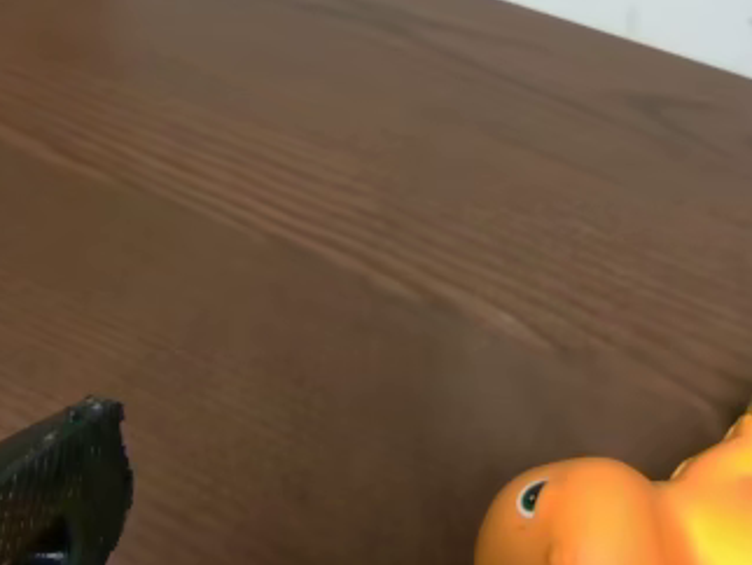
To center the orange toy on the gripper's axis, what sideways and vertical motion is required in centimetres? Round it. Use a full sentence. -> For the TCP to aim directly at the orange toy, the required in-plane correction is 3 centimeters right and 10 centimeters down.
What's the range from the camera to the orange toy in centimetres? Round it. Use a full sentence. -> The range from the camera to the orange toy is 20 centimeters.
